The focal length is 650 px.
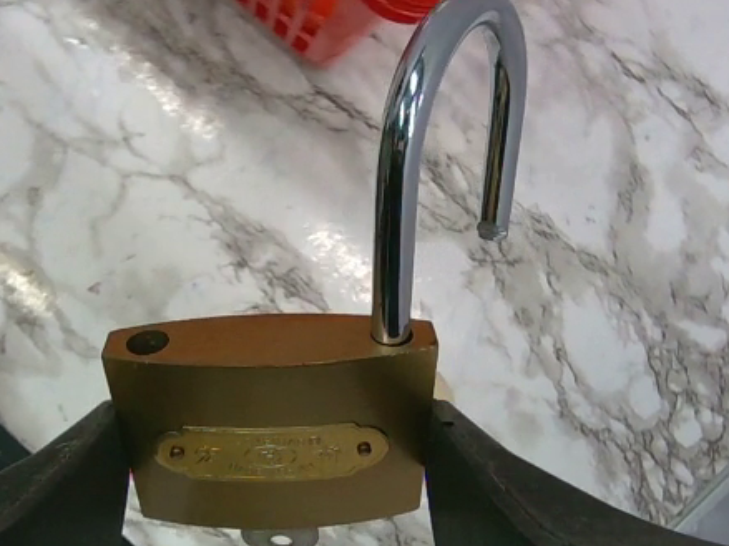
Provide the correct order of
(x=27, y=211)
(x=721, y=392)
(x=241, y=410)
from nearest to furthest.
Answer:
(x=241, y=410) < (x=27, y=211) < (x=721, y=392)

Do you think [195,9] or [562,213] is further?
[562,213]

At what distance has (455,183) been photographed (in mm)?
454

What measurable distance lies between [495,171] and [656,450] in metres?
0.413

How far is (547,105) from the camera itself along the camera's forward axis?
1.522 ft

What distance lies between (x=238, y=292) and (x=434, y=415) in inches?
12.29

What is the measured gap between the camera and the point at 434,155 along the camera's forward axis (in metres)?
0.450

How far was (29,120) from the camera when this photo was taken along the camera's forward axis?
15.78 inches

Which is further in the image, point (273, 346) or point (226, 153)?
point (226, 153)

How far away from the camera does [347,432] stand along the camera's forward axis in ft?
0.433

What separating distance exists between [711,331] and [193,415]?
466mm

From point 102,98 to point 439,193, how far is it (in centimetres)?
22.8

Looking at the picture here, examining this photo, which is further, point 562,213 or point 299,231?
point 562,213

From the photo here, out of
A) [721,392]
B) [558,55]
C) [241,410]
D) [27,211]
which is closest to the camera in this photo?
[241,410]

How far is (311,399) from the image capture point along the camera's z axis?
0.416ft

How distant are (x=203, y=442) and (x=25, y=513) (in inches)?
2.04

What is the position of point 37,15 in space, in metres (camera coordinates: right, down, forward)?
(-0.204, -0.160, 0.400)

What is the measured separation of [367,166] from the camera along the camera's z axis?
1.451 feet

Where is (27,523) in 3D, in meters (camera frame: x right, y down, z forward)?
(-0.044, 0.033, 0.080)

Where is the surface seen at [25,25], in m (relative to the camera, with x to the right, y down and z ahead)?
(-0.211, -0.154, 0.399)

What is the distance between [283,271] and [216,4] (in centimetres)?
17.5

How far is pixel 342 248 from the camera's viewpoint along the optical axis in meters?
0.441

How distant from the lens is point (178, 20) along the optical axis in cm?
41.6
